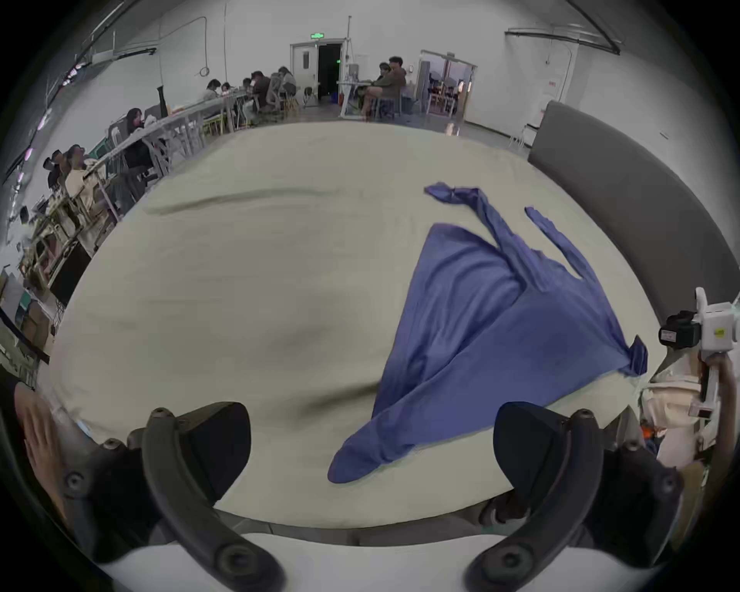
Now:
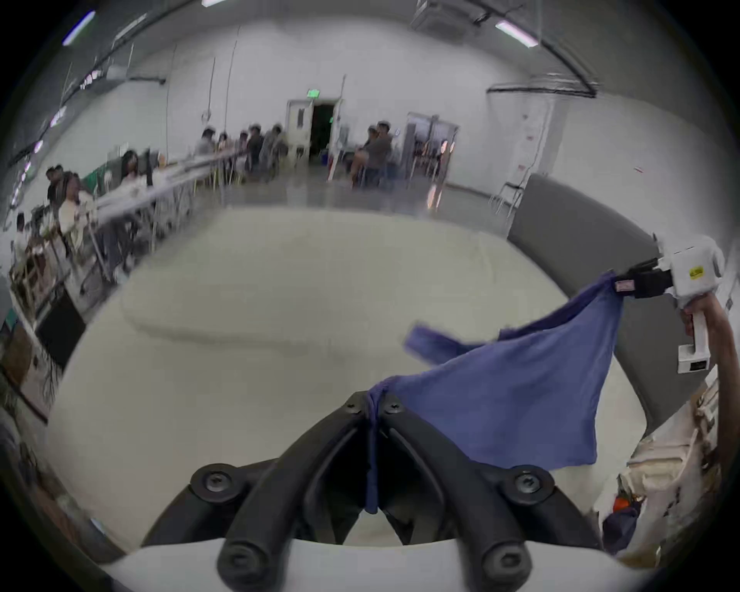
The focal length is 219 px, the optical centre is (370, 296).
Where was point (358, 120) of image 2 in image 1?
[367, 59]
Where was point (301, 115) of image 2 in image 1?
[306, 57]
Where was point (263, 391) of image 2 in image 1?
[295, 224]
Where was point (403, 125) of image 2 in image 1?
[416, 63]
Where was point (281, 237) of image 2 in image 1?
[304, 138]
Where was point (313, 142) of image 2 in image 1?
[321, 83]
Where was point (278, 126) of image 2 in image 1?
[283, 68]
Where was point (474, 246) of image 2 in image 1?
[494, 156]
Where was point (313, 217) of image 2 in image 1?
[333, 127]
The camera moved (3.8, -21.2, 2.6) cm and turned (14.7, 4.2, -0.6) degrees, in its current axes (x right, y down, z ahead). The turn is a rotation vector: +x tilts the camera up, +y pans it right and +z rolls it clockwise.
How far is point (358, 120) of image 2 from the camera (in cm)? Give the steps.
Match in image 1: (367, 59)
Lens distortion: too large to triangulate
Estimated depth ≈ 496.9 cm
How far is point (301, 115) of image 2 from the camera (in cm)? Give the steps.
Match in image 1: (306, 57)
Lens distortion: too large to triangulate
Estimated depth ≈ 467.6 cm
